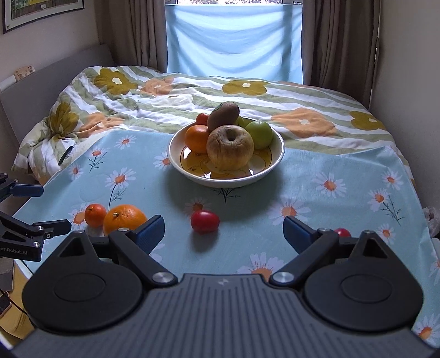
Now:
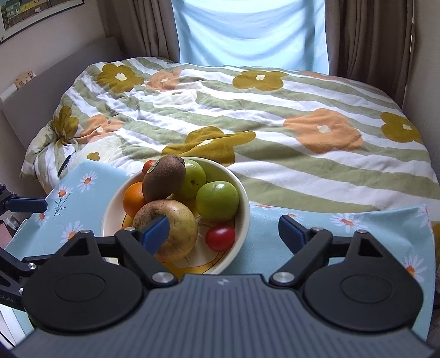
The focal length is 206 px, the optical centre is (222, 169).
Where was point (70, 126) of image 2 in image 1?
[69, 121]
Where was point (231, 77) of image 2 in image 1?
[221, 85]
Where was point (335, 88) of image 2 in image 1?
[310, 94]
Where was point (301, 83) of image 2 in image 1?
[282, 90]
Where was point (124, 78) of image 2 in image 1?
[120, 82]
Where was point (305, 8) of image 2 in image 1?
[284, 27]
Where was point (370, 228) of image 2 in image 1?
[355, 158]
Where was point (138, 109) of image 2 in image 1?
[137, 109]
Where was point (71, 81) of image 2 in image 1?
[68, 81]
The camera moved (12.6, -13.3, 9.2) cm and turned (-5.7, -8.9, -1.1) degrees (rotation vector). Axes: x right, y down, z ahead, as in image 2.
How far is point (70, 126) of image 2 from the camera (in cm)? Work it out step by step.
Match in image 1: (69, 121)
Lens distortion: too large to triangulate
Depth by eye ≈ 84.3 cm
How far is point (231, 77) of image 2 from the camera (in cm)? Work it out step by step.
Match in image 1: (221, 85)
Lens distortion: too large to triangulate
Depth by eye ≈ 98.7 cm
